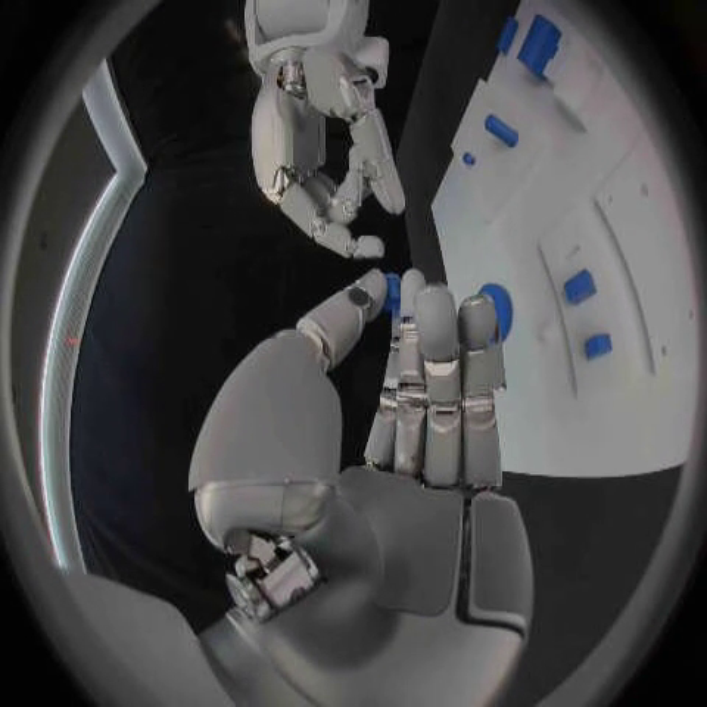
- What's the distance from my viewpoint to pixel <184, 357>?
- 572mm
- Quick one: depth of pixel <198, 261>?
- 645mm
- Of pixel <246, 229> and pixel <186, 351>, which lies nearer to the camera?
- pixel <186, 351>
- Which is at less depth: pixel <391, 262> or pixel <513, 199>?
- pixel <513, 199>
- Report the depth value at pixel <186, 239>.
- 657mm
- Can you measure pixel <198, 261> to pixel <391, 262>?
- 797mm
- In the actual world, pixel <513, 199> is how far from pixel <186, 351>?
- 910mm
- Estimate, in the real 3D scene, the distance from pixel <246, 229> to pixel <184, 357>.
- 473mm
